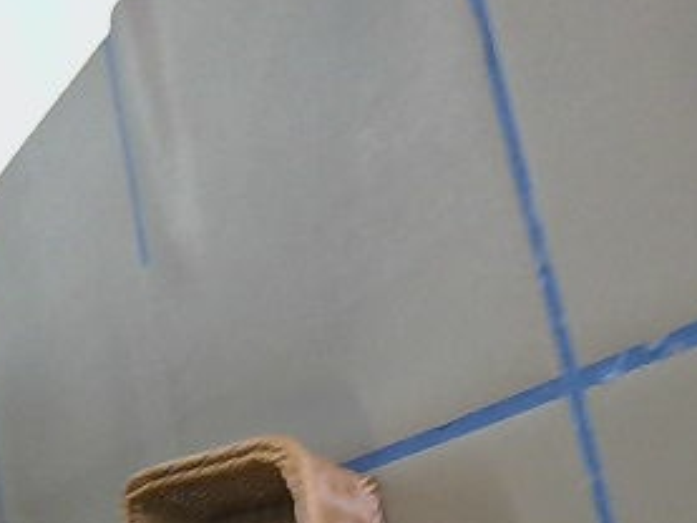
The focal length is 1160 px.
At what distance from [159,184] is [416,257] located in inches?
12.21

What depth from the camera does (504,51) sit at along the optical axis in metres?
0.58

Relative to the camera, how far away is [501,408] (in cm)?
57.6

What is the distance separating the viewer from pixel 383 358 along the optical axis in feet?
2.15

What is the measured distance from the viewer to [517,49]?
1.877 feet

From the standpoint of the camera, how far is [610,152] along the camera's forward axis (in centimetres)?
52.3

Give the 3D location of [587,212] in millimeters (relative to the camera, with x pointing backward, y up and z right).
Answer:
(-532, 22, 109)

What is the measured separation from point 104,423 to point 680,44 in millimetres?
627

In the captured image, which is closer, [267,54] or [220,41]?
[267,54]

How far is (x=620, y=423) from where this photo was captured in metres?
0.51

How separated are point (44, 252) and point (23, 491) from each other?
239mm

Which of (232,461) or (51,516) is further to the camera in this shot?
(51,516)

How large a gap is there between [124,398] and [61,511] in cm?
17.9

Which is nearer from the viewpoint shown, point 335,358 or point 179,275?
point 335,358

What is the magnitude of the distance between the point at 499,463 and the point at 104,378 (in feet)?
1.57

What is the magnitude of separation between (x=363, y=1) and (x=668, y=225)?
0.26 meters

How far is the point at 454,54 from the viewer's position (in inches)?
24.03

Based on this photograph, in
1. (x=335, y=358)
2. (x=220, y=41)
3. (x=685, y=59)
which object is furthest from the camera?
(x=220, y=41)

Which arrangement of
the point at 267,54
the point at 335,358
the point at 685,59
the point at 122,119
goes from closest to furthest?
the point at 685,59 → the point at 335,358 → the point at 267,54 → the point at 122,119

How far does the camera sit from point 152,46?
0.89 m

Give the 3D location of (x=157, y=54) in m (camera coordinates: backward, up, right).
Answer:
(-0.885, 0.153, -0.141)

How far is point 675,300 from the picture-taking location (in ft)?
1.61

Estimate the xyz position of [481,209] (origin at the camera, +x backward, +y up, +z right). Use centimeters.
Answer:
(-59.1, 2.6, 6.7)
